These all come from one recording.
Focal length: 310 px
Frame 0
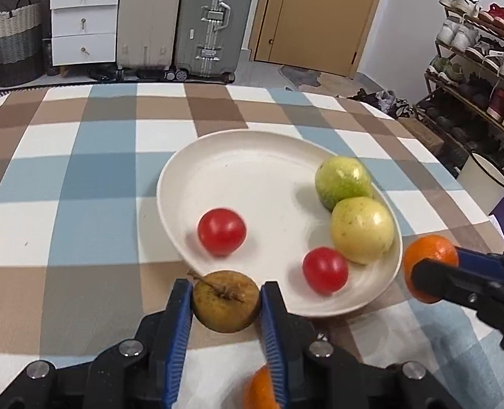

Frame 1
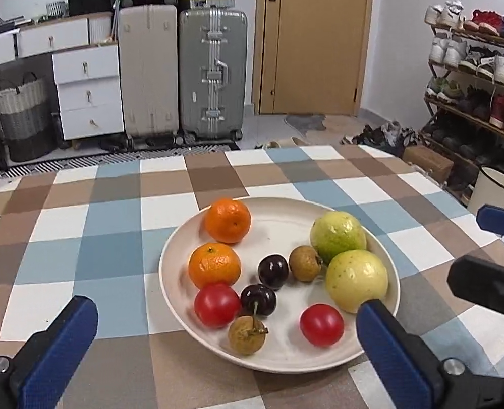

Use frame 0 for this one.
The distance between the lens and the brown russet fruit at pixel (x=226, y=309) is 4.5 inches.
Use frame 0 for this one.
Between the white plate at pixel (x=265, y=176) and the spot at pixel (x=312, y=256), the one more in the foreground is the spot at pixel (x=312, y=256).
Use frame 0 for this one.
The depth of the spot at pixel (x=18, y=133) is 13.1 inches.
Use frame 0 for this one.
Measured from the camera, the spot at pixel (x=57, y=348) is 6.8 inches away.
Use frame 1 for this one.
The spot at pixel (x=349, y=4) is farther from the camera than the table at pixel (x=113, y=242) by 84.9 inches.
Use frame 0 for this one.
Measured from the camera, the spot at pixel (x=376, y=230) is 10.4 inches away.
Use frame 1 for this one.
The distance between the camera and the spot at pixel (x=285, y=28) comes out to 98.8 inches.
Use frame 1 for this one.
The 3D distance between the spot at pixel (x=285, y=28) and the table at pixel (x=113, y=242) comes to 108.7 inches.
